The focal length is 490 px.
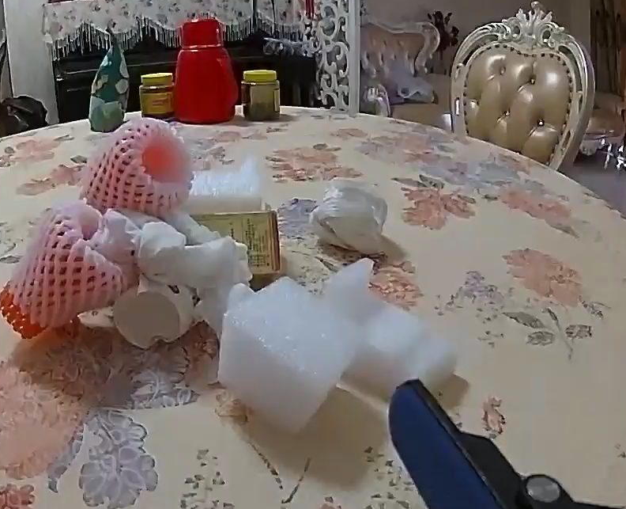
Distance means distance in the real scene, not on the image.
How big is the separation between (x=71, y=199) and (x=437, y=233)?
468 mm

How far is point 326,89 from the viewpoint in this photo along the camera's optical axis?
282.8cm

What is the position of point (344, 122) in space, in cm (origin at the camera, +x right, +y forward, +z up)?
(7.9, 109.2, 29.9)

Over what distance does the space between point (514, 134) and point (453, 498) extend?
144.2 cm

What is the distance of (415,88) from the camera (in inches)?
129.38

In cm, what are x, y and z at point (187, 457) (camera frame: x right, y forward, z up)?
(-6.4, 24.4, -11.2)

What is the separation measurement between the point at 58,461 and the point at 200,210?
0.237 meters

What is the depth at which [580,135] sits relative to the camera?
46.60 inches

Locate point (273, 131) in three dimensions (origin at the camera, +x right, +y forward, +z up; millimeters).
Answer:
(-74, 966, 247)

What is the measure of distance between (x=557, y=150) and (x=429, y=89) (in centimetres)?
227.7

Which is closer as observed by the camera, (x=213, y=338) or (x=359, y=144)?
(x=213, y=338)

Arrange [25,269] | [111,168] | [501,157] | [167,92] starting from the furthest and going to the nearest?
1. [167,92]
2. [501,157]
3. [111,168]
4. [25,269]

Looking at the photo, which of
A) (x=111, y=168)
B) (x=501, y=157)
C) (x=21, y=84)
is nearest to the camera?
(x=111, y=168)

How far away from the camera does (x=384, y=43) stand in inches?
134.92

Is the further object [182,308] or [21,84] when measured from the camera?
[21,84]

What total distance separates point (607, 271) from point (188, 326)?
1.489ft

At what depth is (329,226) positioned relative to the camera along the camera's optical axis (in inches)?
18.48

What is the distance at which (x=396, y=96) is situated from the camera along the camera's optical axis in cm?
311.5

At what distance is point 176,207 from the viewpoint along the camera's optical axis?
1.188ft

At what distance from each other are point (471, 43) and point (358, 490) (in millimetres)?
1567

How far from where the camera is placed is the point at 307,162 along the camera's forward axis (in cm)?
77.8

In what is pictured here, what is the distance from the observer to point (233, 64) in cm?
264.7

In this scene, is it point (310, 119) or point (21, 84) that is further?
point (21, 84)
